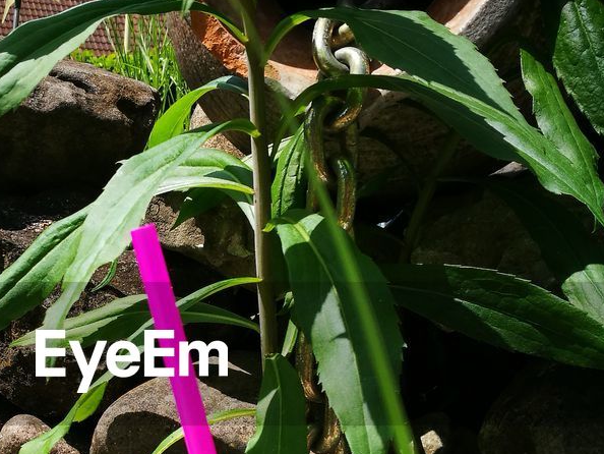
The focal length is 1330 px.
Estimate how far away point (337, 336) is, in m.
0.422
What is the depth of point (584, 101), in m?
0.526
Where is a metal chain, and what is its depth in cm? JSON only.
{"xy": [328, 429], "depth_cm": 50.5}
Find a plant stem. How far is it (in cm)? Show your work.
Pixel: (262, 193)
Edge pixels: (249, 18), (267, 357)
Apparent size = √((267 - 249)² + (357 - 18)²) = 339 px
Actual size ≈ 12.1 cm
Depth = focal length · actual size / apparent size = 1330 · 12.1 / 339 = 47.5 cm
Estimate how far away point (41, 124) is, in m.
0.721
